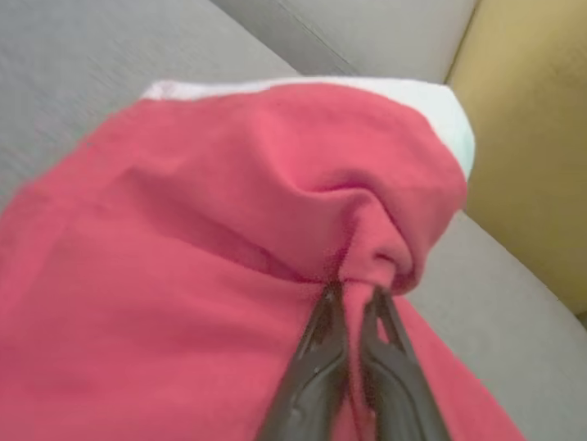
Operator: In three-dimensional space, how far apart are the surface at (144, 15) and the surface at (491, 62)?
a: 18.7 cm
b: 38.9 cm
c: 81.2 cm
d: 8.9 cm
Robot: b
Operator: Give an estimate of the distance between the surface at (3, 34) and the surface at (243, 74).
a: 26.4 cm
b: 8.0 cm
c: 14.6 cm
Robot: c
Operator: Looking at this photo, what's the depth of the surface at (144, 15)?
a: 59.8 cm
b: 7.8 cm
c: 30.4 cm
d: 15.4 cm
Robot: c
Operator: Which lies at the greater depth: the surface at (3, 34) or the surface at (243, 74)?
a: the surface at (243, 74)
b: the surface at (3, 34)
Robot: a
Operator: Please report the distance between the lens and the surface at (241, 13).
a: 30.9 cm
b: 48.2 cm
c: 19.8 cm
d: 75.2 cm
Robot: b
Operator: How far is the surface at (220, 29) from where the picture was taken?
a: 83.4 cm
b: 54.1 cm
c: 35.1 cm
Robot: c
Operator: Of the surface at (491, 62) and the surface at (435, 75), which lies nearer to the camera?
a: the surface at (435, 75)
b: the surface at (491, 62)
Robot: b
